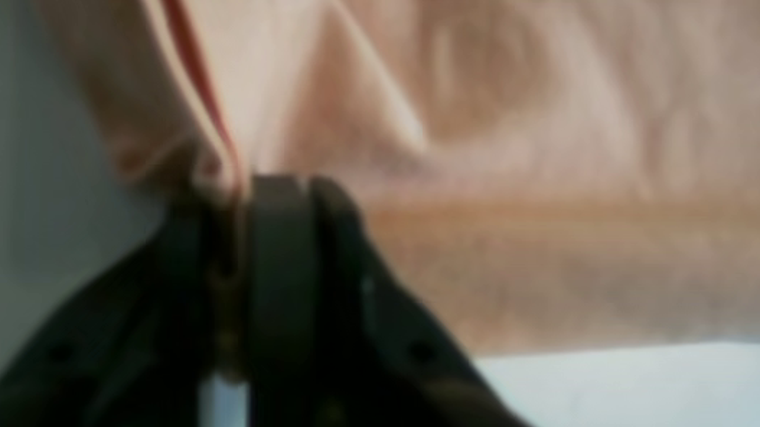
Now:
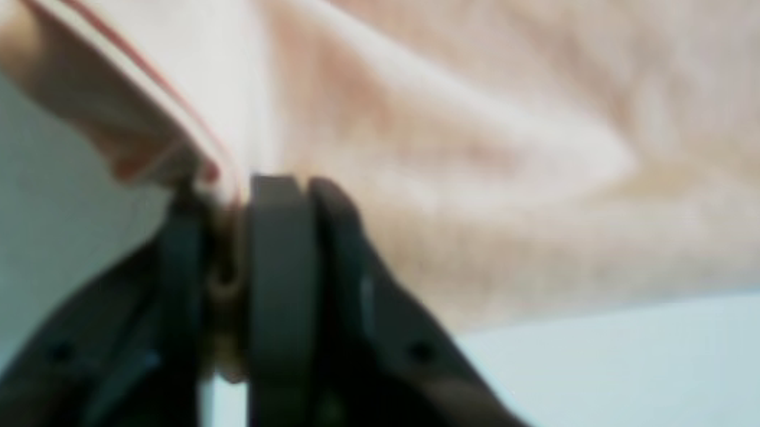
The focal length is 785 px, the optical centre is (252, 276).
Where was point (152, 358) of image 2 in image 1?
on the gripper
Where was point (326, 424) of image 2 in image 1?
on the gripper
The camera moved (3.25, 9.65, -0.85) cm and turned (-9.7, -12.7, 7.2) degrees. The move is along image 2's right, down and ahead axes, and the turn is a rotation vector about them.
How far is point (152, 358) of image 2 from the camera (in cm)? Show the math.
In image 1: it moves with the camera, so can't triangulate
Depth: about 8.9 cm
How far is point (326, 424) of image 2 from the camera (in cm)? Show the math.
In image 1: it moves with the camera, so can't triangulate
Depth: about 9.7 cm
